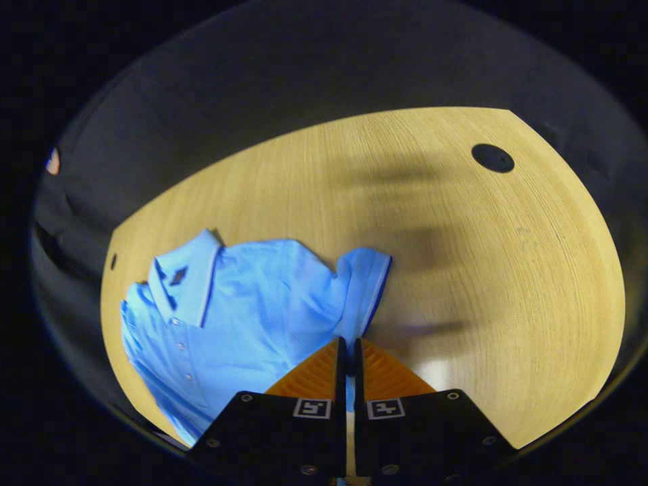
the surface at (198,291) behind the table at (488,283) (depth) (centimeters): 8
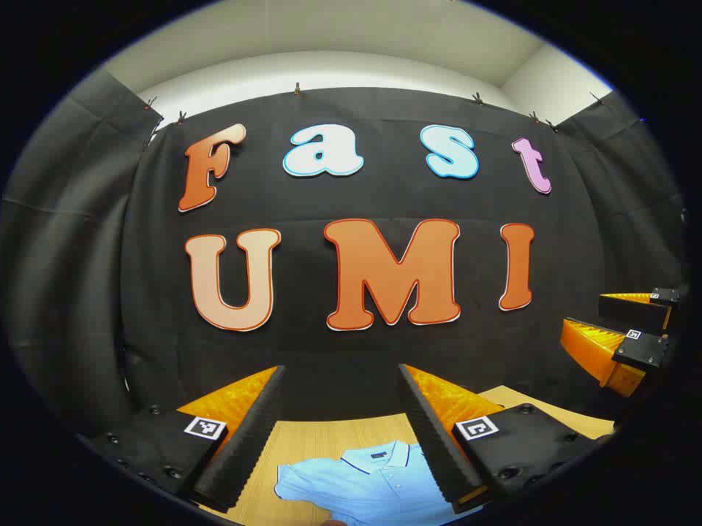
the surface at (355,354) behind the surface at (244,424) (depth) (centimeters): 52
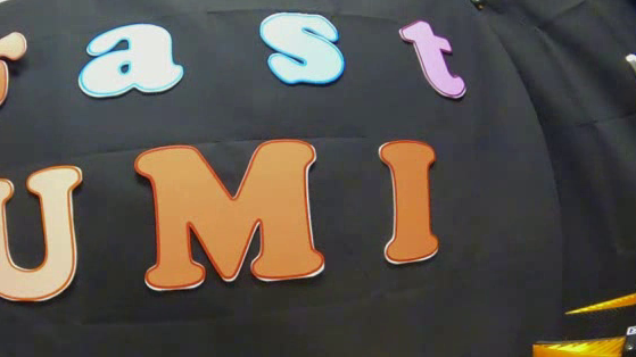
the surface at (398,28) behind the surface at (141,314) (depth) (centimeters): 37
